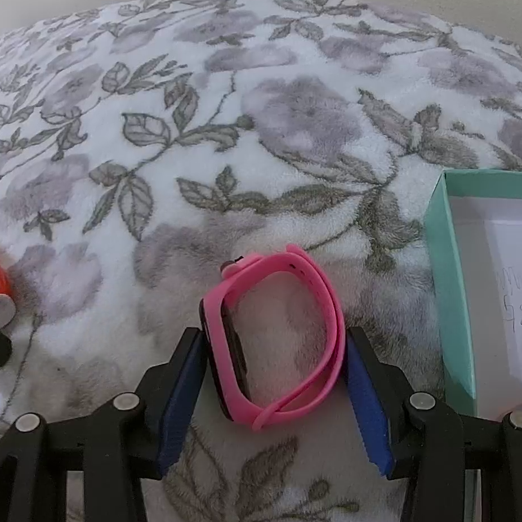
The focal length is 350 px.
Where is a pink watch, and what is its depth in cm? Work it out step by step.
Location: (242, 273)
Opposite edges: (210, 352), (343, 319)
Size in pixels = sqrt((343 - 210)^2 + (352 - 319)^2) = 137 px
Real size ≈ 4.7 cm
Distance from the camera = focal length * real size / size in pixels = 350 * 4.7 / 137 = 12.0 cm
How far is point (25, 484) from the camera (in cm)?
4.3
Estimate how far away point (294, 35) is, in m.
0.23
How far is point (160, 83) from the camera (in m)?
0.22
